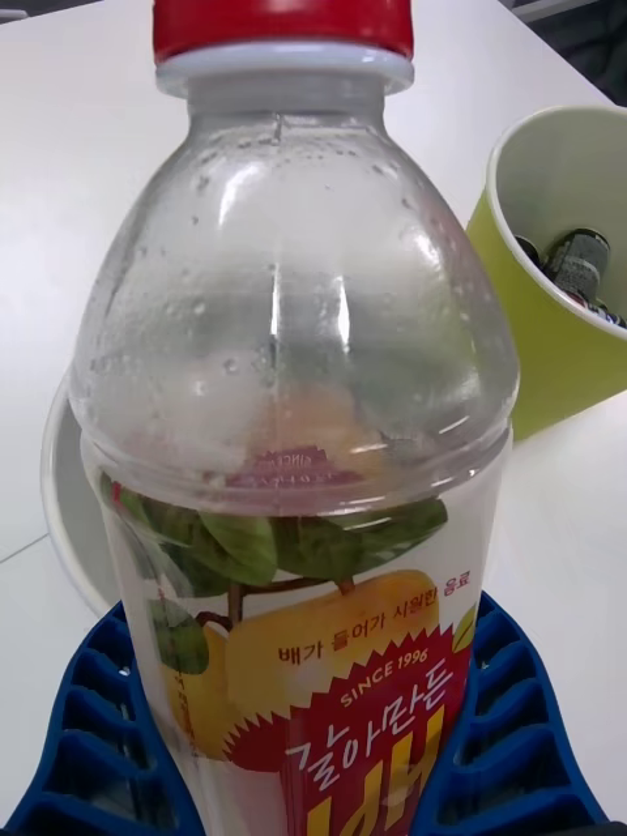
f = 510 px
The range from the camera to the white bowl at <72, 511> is 22.2 centimeters.
